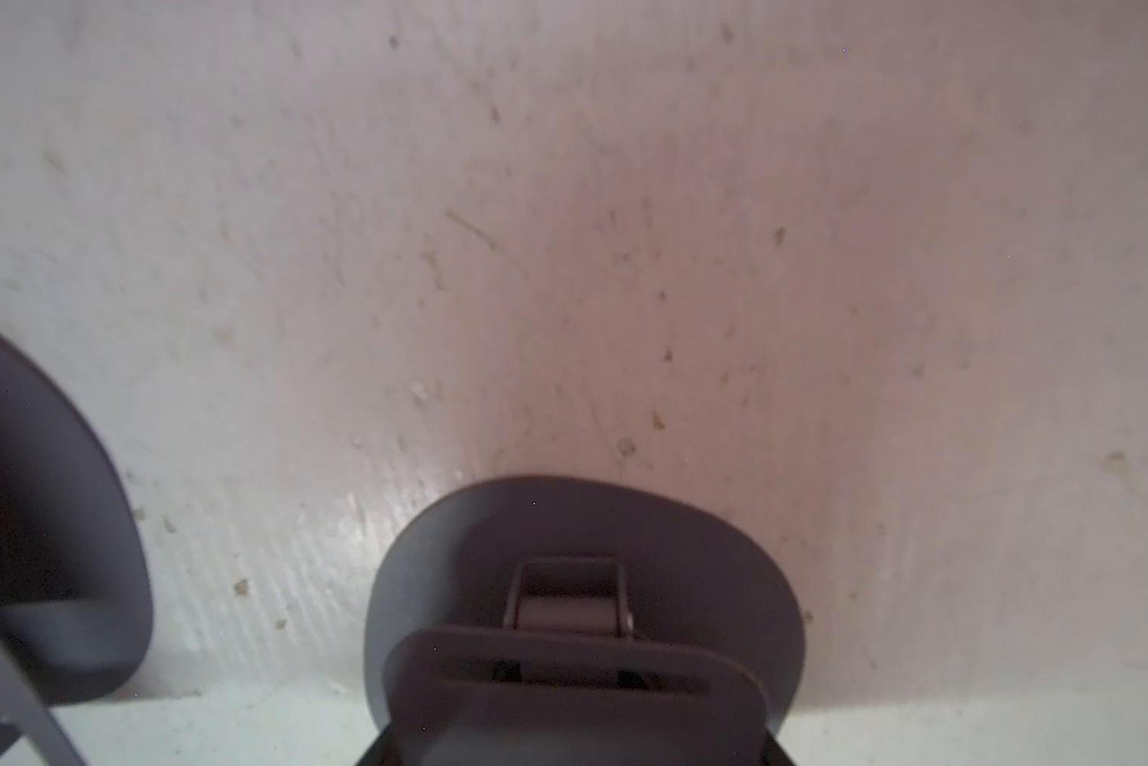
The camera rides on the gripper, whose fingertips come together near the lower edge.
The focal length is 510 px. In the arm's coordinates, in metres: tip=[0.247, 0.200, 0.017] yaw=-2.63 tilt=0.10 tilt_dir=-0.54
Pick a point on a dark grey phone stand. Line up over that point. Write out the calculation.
Dark grey phone stand: pixel (11, 599)
Going straight down, the gripper lands at: (584, 750)
Gap right in the image ≈ -0.111 m
Gap up in the image ≈ 0.022 m
Image right, in the arm's axes = (cos(yaw), sin(yaw)) = (cos(-2.63), sin(-2.63)) = (-0.872, -0.490)
Image up, in the arm's axes = (-sin(yaw), cos(yaw)) = (0.490, -0.872)
Move = gap right × image right + gap up × image up = -0.111 × (-0.872, -0.490) + 0.022 × (0.490, -0.872) = (0.108, 0.035) m
Target = tip + move = (0.247, 0.200) + (0.108, 0.035) = (0.355, 0.235) m
Length of the move = √(0.108² + 0.035²) = 0.114 m
Already lined up (within 0.02 m)? 0.114 ≥ 0.02, so no
